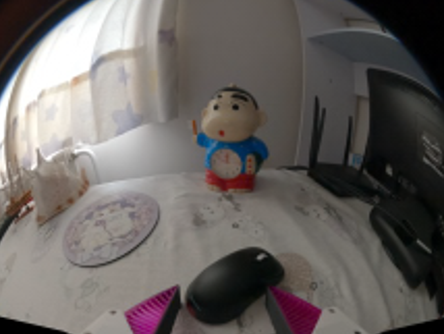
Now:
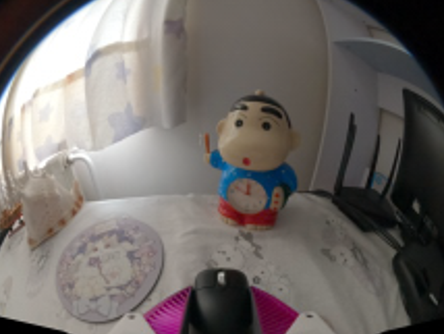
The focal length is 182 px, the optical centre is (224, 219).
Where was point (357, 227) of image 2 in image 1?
[332, 193]
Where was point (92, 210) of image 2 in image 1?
[97, 190]
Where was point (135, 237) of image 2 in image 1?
[136, 203]
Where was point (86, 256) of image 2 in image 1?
[92, 220]
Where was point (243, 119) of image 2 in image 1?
[219, 104]
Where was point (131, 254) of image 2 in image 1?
[132, 214]
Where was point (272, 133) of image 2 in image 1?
[241, 112]
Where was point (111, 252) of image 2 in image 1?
[114, 214]
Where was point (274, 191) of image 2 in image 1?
[247, 157]
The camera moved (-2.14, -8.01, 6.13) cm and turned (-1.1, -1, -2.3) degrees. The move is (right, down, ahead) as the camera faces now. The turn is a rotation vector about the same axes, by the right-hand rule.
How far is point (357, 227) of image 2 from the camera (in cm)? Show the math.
Match in image 1: (332, 193)
Lens distortion: too large to triangulate
Depth by eye ~ 33.3 cm
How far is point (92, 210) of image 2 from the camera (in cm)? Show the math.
Match in image 1: (97, 190)
Lens distortion: too large to triangulate
Depth by eye ~ 34.9 cm
